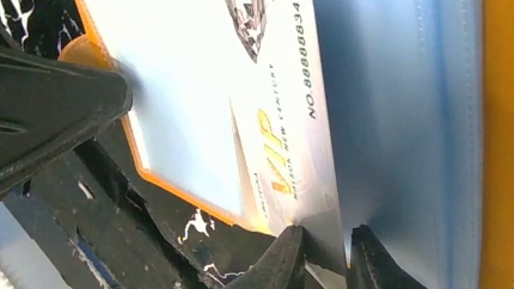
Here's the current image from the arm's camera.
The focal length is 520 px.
For the fingertips to be even with the white printed VIP card @ x=277, y=91, the arm must advance 1.6 centimetres.
In this image, the white printed VIP card @ x=277, y=91 sits on the gripper's left.
